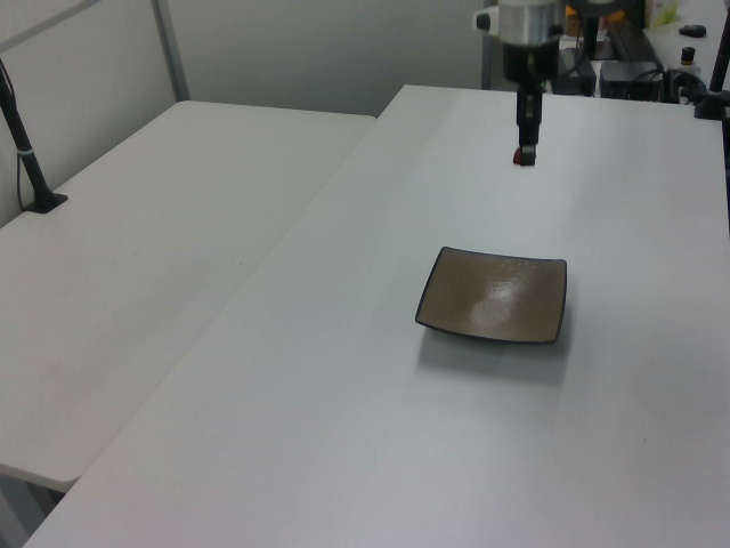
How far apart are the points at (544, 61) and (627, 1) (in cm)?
15.8
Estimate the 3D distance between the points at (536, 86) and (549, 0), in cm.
11.2
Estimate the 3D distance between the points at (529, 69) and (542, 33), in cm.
4.9
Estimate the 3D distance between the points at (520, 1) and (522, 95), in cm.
12.4
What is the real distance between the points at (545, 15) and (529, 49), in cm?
8.1
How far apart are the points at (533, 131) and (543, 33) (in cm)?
13.0
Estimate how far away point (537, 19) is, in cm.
88.6
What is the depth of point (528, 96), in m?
0.95
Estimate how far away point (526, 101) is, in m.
0.95
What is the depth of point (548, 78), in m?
0.94
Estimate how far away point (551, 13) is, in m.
0.88
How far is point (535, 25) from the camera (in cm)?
89.0
